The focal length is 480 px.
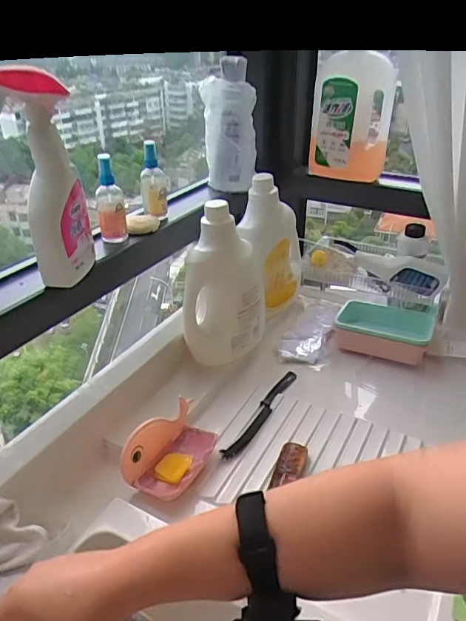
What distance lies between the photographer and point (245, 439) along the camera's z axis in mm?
727

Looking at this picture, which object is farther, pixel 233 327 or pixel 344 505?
pixel 233 327

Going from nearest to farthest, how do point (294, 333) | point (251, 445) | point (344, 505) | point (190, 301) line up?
point (344, 505), point (251, 445), point (190, 301), point (294, 333)

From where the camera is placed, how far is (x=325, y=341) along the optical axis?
907 mm

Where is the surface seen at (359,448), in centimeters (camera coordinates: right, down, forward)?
(18.7, 20.4, 70.5)

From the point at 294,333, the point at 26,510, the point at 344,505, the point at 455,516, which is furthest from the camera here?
the point at 294,333

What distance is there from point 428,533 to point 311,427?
414mm

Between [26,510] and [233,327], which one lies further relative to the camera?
[233,327]

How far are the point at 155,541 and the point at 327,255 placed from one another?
2.719 feet

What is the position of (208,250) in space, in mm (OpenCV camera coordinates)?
(-39, -98, 781)

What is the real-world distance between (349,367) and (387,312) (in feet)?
0.525

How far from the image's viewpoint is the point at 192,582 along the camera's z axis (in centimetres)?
36.1

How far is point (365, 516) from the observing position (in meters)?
0.341

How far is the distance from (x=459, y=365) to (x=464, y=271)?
0.191 metres

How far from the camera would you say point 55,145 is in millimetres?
577

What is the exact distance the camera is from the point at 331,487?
36.4 centimetres

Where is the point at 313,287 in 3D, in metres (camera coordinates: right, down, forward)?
(0.180, -0.051, 1.069)

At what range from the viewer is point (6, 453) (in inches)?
25.31

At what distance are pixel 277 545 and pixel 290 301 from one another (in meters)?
0.680

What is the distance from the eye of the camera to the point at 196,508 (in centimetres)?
64.2

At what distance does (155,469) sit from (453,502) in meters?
0.470

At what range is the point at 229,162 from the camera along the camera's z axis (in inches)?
37.63

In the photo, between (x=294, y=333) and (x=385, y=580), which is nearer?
(x=385, y=580)
